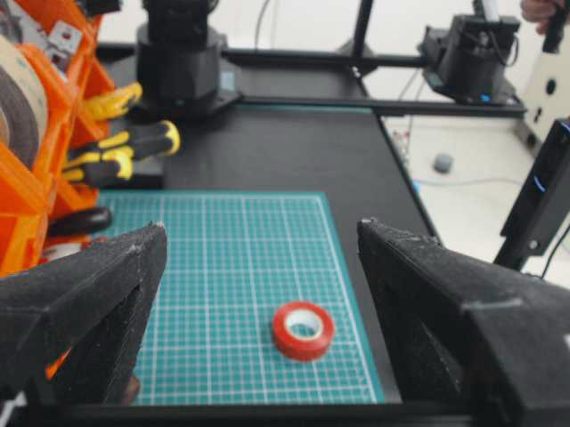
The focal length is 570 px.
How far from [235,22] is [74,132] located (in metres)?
1.61

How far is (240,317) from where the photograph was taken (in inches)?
22.92

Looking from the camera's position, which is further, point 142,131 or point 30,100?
point 142,131

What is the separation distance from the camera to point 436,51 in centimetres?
101.6

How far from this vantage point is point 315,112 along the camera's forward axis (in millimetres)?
907

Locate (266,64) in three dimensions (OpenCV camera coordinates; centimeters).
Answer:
(-1.4, -26.2, 101.7)

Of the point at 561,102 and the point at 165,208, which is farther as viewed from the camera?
the point at 561,102

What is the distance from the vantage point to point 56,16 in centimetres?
43.6

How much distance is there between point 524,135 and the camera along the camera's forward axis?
2400 mm

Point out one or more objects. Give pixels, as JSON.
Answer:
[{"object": "mat ring", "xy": [303, 330]}]

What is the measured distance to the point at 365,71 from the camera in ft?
3.44

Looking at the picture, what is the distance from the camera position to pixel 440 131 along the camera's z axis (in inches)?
95.37

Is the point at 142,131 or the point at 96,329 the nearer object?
the point at 96,329

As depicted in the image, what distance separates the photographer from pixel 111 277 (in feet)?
0.39

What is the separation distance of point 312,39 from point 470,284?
2.09 m

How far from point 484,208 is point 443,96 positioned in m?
1.19

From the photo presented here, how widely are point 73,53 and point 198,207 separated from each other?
305 millimetres

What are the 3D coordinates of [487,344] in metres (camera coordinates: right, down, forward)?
(0.034, 0.021, 0.089)
